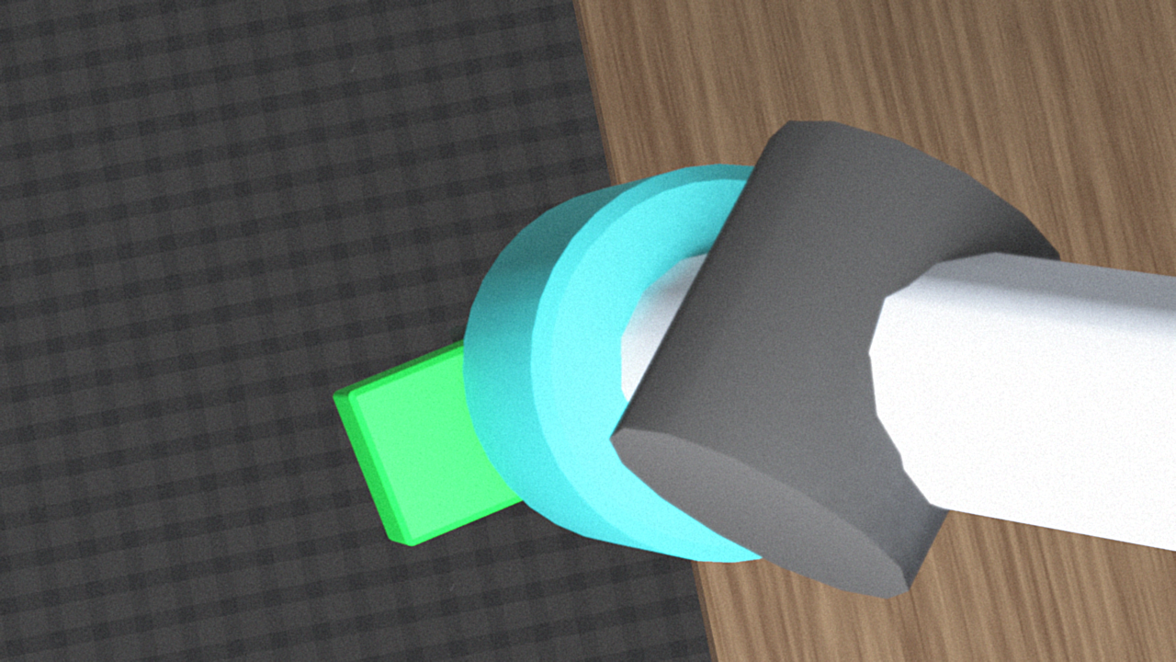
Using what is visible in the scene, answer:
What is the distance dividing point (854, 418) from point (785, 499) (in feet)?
0.06

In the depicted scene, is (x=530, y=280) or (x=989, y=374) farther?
(x=530, y=280)

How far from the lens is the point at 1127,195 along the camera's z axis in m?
1.04

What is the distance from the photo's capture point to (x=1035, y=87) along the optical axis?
105.3cm

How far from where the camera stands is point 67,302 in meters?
1.79

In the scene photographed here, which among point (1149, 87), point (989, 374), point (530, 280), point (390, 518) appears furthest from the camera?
point (1149, 87)

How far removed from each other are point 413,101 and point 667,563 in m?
0.28

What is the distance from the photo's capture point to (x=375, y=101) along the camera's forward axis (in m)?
1.82

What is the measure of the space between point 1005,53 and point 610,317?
0.45 m

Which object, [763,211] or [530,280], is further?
[530,280]

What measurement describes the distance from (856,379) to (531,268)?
12.8 centimetres

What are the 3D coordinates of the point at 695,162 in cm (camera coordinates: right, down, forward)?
(3.2, -5.0, 104.6)

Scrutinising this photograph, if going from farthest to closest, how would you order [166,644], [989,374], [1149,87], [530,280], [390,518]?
1. [166,644]
2. [1149,87]
3. [390,518]
4. [530,280]
5. [989,374]

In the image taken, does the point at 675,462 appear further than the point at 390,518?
No

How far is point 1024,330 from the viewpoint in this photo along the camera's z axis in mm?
524

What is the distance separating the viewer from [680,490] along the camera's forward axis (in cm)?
56.6

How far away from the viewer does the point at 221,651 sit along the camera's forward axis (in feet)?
5.71

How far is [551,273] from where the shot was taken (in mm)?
627

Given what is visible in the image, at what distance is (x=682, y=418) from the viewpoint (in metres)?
0.54

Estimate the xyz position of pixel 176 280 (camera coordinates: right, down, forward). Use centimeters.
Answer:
(-21.1, -2.6, 179.6)

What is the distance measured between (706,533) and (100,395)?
1.18 m

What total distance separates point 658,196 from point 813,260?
0.09 metres

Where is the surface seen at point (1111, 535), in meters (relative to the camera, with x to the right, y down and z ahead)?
(0.079, 0.031, 0.526)
